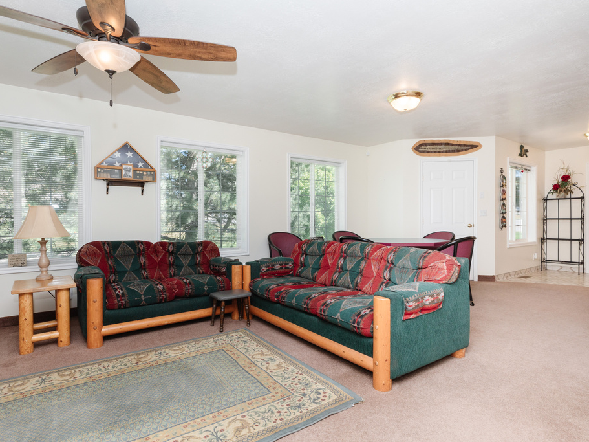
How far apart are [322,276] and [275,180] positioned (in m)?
2.29

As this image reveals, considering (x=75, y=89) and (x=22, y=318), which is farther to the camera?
(x=75, y=89)

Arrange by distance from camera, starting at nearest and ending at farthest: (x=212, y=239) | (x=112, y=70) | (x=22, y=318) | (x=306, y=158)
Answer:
(x=112, y=70) → (x=22, y=318) → (x=212, y=239) → (x=306, y=158)

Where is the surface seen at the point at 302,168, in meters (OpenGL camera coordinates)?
(0.13, 0.89, -5.85)

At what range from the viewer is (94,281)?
2.94m

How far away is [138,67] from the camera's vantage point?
2.36 m

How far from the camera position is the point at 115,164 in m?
4.04

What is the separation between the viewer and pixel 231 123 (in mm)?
4965

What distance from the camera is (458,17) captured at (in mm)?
2330

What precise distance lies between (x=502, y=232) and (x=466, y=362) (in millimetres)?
4223

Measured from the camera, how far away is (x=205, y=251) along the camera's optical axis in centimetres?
416

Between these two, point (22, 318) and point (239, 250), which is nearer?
point (22, 318)

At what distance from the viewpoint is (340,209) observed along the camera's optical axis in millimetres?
6290

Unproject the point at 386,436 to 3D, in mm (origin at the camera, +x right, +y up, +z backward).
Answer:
(466, -1085, -1728)

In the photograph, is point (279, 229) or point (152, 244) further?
point (279, 229)

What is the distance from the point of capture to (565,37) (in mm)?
2584

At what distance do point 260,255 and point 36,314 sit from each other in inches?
109

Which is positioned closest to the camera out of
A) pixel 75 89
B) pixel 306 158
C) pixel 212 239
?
pixel 75 89

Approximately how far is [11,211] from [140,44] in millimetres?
2830

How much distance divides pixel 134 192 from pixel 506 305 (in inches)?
190

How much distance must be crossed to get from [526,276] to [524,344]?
408cm

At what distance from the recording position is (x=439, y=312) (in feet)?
8.06

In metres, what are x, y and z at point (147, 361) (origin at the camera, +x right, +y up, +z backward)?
(-1.13, -1.08, -2.65)
